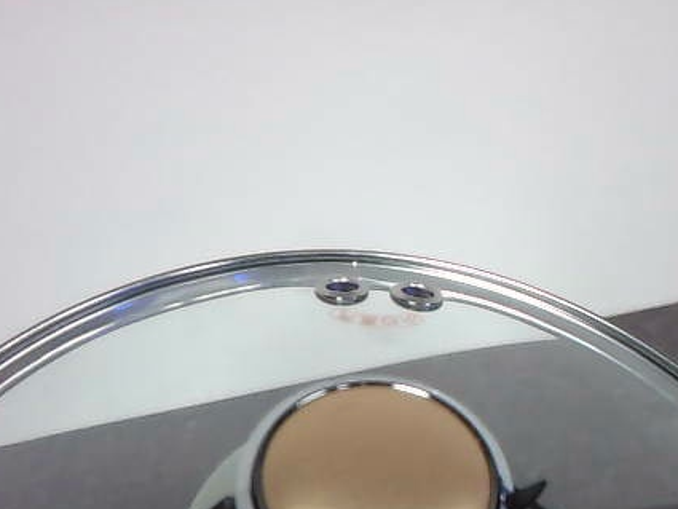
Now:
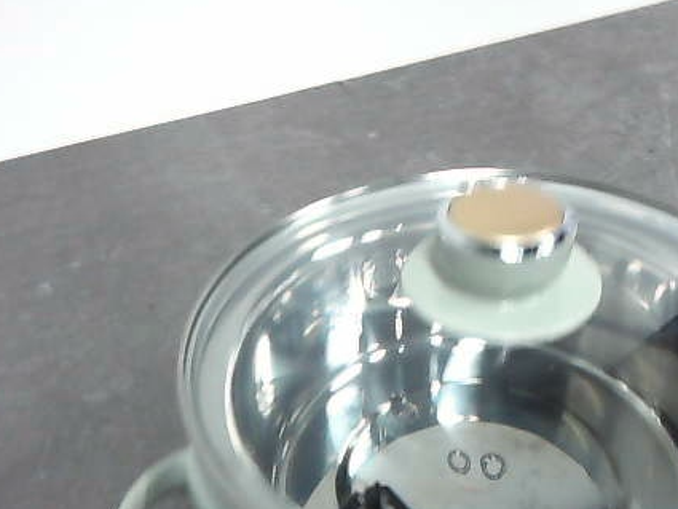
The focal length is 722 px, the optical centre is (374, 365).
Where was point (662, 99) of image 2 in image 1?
out of view
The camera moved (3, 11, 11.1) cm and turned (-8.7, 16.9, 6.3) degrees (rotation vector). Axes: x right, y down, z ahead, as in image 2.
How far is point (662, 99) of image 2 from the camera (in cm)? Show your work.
In image 1: out of view, so can't triangulate
Depth by eye ≈ 75.2 cm
